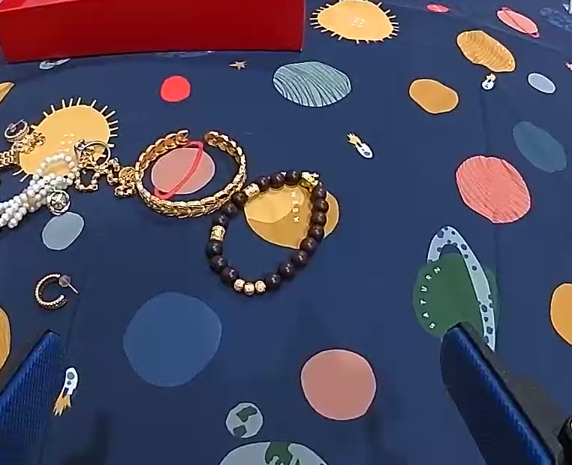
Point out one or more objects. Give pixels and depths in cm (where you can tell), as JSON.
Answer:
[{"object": "empty red box", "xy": [149, 20], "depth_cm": 28.6}, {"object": "pearl bracelet", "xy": [23, 201]}, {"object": "gold bangle", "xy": [192, 173]}, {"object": "hoop earring", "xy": [52, 288]}, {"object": "dark bead bracelet", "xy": [273, 231]}]

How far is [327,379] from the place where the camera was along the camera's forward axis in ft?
0.594

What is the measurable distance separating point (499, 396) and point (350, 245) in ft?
0.454

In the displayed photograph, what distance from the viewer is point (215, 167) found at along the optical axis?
0.812 feet

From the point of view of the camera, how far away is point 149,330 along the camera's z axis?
7.53 inches

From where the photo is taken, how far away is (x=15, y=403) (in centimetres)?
7.9

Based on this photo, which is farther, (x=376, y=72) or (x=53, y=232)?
(x=376, y=72)

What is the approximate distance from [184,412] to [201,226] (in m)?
0.091

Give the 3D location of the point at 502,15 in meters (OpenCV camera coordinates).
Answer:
(0.211, -0.202, 0.375)

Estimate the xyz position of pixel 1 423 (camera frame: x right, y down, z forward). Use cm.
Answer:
(-5.4, 3.8, 7.2)

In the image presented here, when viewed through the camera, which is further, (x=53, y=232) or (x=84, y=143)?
(x=84, y=143)

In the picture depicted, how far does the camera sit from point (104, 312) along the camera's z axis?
19.5 centimetres

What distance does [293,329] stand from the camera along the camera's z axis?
0.194 metres

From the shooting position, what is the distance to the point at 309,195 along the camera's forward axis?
23.8 cm

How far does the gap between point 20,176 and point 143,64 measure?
119mm

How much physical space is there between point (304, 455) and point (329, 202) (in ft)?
0.404

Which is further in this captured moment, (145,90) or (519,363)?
(145,90)

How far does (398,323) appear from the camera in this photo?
0.196m
